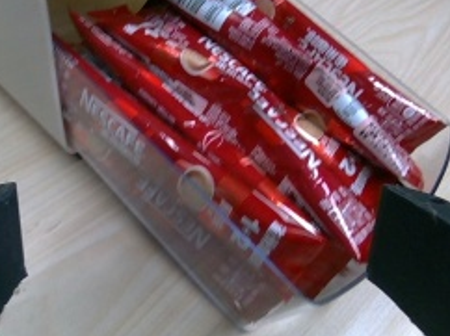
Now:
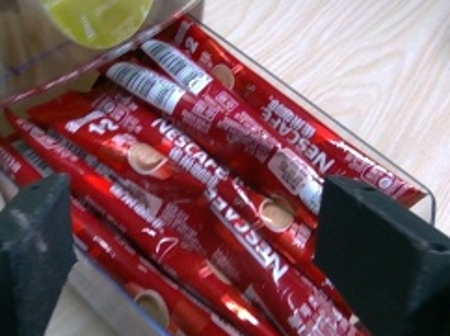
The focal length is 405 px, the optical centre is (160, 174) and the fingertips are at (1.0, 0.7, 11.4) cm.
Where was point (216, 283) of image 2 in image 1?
[255, 172]
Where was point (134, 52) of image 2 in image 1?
out of view
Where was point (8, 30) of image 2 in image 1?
out of view
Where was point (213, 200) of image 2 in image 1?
[256, 99]
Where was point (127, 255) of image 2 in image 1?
[176, 139]
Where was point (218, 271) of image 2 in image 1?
[256, 165]
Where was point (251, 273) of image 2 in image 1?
[288, 164]
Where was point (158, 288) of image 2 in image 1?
[206, 164]
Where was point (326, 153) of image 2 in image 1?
[356, 83]
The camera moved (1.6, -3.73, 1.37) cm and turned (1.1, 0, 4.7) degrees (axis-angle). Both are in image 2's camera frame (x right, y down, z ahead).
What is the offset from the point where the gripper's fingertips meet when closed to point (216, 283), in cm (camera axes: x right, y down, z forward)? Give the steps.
Same point in image 1: (255, 172)
Lens distortion: small
Corrected for the turn = (255, 172) rotated by (-1.1, 0, -4.7) degrees = (255, 172)
Parallax in y = 172 − 283 = -111 px
Pixels from centre = 172 − 174 = -2 px
Depth = (focal length × move down − pixels from centre × move ahead) ÷ parallax = (405 × (-3.73) − (-2) × 1.37) ÷ (-111) = (-1510.65 − (-2.74)) ÷ (-111) = -1507.91 ÷ (-111) = 13.6 cm
Right of the camera = (x − centre x) × depth ÷ focal length = (216 − 160) × 13.6 ÷ 405 = 1.9 cm
Down from the camera = (y − centre y) × depth ÷ focal length = (283 − 174) × 13.6 ÷ 405 = 3.7 cm
From the fingertips = (right, down, depth) − fingertips = (1.9, 3.7, 13.6) − (1.0, 0.7, 11.4) = (0.9, 3.0, 2.2) cm
Is that point where the fingertips would close? no
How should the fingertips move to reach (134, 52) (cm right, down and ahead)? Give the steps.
Same point in image 1: out of view, so can't triangulate
Depth ≈ 18.5 cm
Right of the camera = (x − centre x) × depth ÷ focal length = (134 − 160) × 18.5 ÷ 405 = -1.2 cm
Down from the camera = (y − centre y) × depth ÷ focal length = (52 − 174) × 18.5 ÷ 405 = -5.6 cm
From the fingertips = (right, down, depth) − fingertips = (-1.2, -5.6, 18.5) − (1.0, 0.7, 11.4) = (-2.2, -6.3, 7.1) cm
Is that point where the fingertips would close? no
